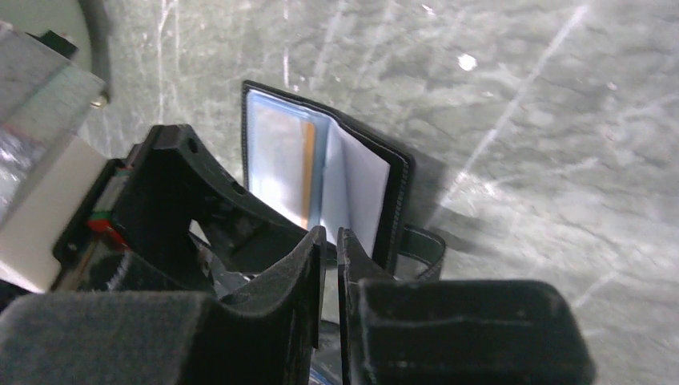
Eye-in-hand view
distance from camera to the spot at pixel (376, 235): 187 millimeters
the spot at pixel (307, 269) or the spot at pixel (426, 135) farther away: the spot at pixel (426, 135)
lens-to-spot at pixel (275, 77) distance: 235 millimeters
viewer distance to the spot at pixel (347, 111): 206 millimeters
